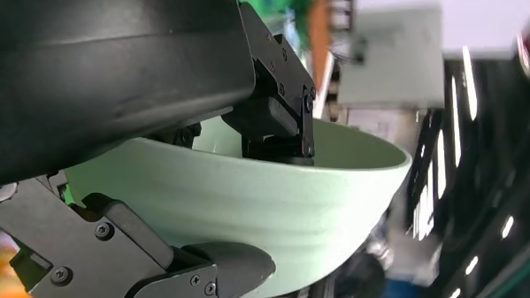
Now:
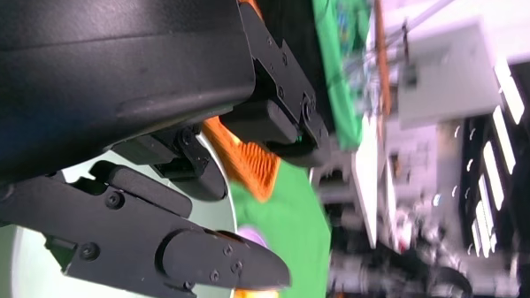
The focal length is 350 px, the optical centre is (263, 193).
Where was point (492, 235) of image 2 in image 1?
[430, 220]
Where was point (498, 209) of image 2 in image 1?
[439, 197]
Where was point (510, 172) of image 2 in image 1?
[457, 165]
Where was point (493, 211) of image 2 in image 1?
[434, 199]
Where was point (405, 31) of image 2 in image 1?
out of view
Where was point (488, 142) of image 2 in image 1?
[441, 132]
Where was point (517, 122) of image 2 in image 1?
[472, 118]
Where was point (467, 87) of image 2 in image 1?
[414, 73]
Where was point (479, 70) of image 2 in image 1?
[429, 57]
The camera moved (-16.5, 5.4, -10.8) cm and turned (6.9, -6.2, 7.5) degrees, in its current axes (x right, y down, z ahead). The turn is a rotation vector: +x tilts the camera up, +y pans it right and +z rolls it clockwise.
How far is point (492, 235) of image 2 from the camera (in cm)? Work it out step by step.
In image 1: (430, 220)
Lens distortion: small
Corrected for the turn = (430, 220) rotated by (-6.9, 6.2, -7.5) degrees = (487, 239)
Disparity in x = 487 - 492 = -5 px, too small to triangulate
Depth by eye ≈ 460.9 cm
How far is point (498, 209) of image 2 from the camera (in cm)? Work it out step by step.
In image 1: (439, 197)
Lens distortion: small
Corrected for the turn = (439, 197) rotated by (-6.9, 6.2, -7.5) degrees = (492, 214)
Disparity in x = 492 - 498 = -6 px, too small to triangulate
Depth by eye ≈ 462.1 cm
